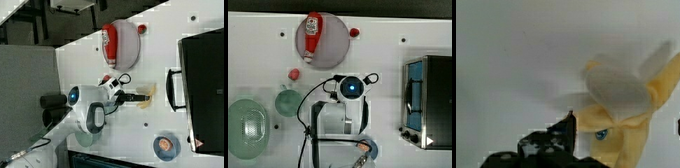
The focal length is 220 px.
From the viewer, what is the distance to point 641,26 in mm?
204

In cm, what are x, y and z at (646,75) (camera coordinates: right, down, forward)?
(7.6, -0.8, 20.5)

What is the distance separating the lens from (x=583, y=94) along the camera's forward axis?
0.205 m

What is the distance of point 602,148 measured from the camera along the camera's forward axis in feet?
0.652

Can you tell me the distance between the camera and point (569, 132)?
0.127 meters

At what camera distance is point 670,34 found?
0.661 feet

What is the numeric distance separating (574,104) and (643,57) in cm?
8.1

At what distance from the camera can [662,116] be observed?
20.6 cm

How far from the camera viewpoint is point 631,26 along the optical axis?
0.205 m

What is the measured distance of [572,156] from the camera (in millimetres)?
97

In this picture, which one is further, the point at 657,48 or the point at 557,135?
the point at 657,48

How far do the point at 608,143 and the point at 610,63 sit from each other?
2.97 inches

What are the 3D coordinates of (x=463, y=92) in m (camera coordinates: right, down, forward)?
(-0.097, 0.008, 0.212)

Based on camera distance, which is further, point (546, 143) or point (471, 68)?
point (471, 68)

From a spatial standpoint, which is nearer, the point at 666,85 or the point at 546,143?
the point at 546,143

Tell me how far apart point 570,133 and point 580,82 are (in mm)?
84

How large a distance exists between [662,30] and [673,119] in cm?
8.7

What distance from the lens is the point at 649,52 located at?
8.04 inches

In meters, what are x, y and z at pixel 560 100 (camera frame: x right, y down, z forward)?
(-0.007, 0.015, 0.204)

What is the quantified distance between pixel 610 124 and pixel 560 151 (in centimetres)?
9.4

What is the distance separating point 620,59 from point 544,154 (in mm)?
136
